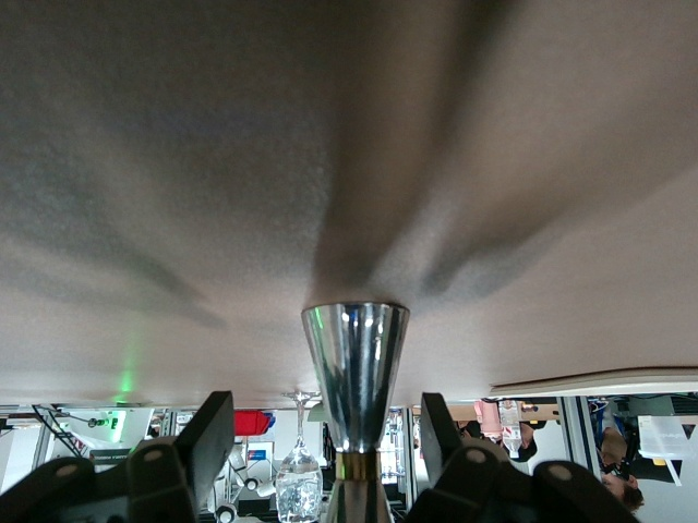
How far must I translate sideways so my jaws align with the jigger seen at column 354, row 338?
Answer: Right 1.1 centimetres
